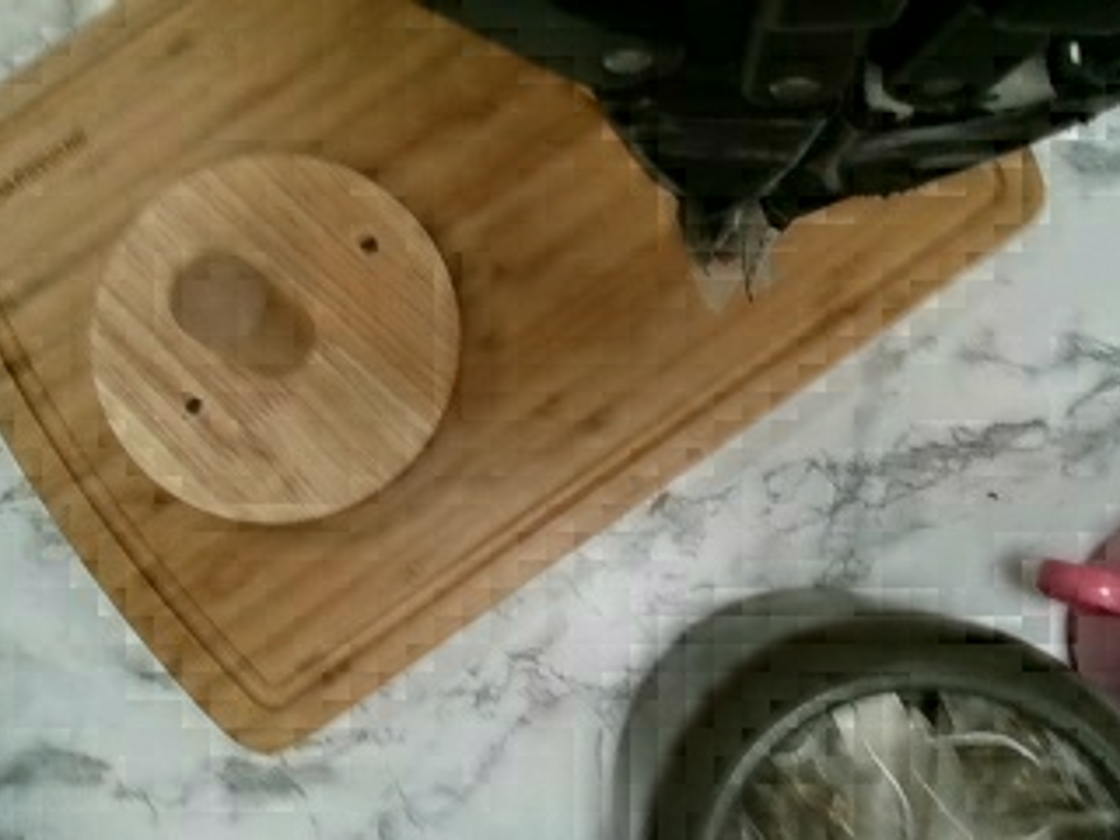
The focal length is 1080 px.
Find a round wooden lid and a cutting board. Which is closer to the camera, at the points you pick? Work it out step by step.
Round wooden lid: pixel (278, 330), depth ~ 37.5 cm
Cutting board: pixel (610, 379), depth ~ 44.1 cm
Compare the depths: 37.5 < 44.1
Answer: round wooden lid
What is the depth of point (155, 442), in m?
0.41
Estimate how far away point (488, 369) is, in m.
0.44
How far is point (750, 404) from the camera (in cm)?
44.3
